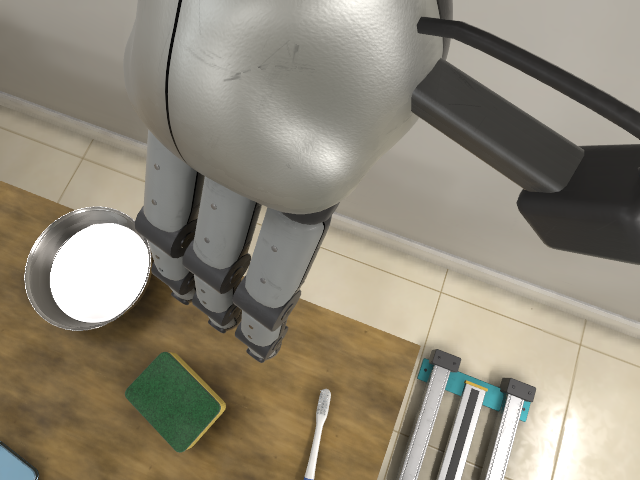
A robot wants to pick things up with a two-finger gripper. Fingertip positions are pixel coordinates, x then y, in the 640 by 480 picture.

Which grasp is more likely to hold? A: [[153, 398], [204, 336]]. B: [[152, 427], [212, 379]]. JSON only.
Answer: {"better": "B", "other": "finger_hits_object"}

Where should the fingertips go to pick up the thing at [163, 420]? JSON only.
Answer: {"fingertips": [[151, 430], [206, 369]]}

